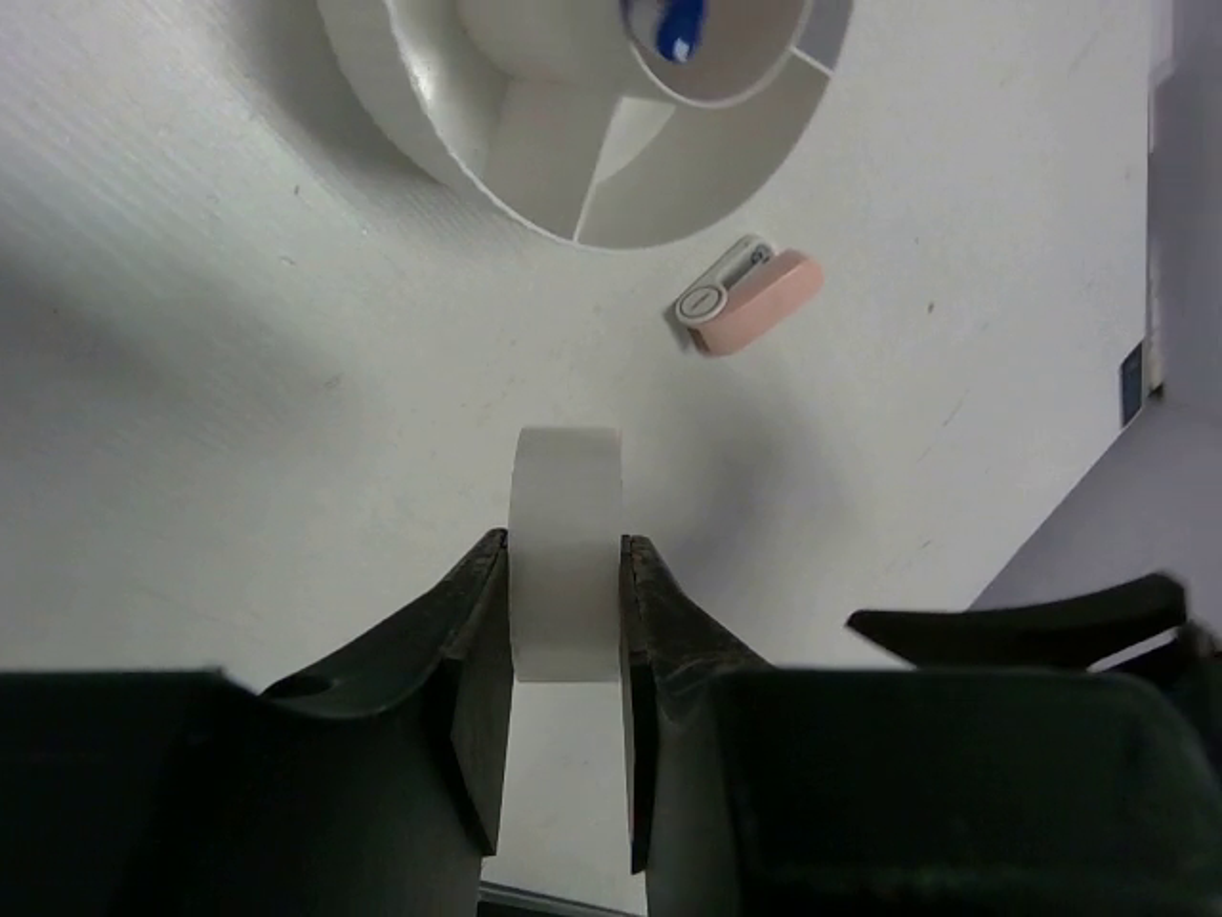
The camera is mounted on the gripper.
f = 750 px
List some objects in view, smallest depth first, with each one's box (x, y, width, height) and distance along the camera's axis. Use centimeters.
- white round divided container: [321, 0, 531, 248]; 22.4 cm
- pink and white sharpener: [674, 237, 149, 118]; 34.9 cm

